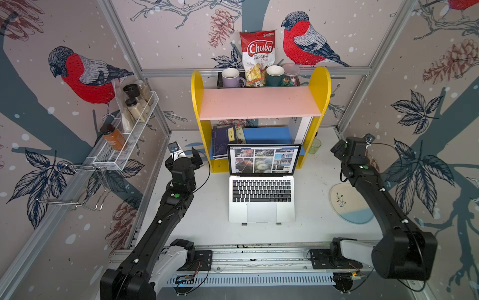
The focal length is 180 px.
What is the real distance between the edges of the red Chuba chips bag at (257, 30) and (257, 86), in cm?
23.5
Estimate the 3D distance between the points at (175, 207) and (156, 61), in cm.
74.5
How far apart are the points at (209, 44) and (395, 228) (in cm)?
96.4
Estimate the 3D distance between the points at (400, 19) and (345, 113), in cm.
52.7
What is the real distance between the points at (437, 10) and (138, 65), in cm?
124.0
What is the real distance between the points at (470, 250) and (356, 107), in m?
0.775
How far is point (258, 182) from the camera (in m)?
0.855
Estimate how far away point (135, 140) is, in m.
0.754
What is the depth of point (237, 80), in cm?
83.6
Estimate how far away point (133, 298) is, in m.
0.374
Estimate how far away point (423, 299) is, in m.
0.670
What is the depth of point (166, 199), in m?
0.552
